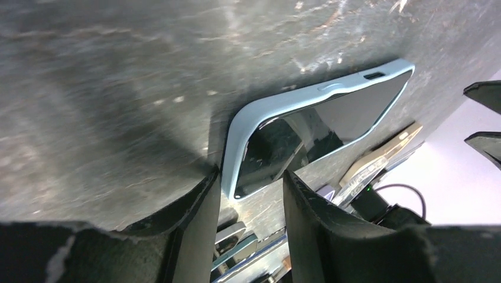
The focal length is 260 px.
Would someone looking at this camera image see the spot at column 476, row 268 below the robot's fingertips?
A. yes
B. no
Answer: A
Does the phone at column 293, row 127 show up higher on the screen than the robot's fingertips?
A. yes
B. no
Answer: A
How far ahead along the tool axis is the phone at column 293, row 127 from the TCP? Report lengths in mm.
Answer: 9 mm
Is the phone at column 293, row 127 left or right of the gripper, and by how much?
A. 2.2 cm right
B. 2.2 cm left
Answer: A
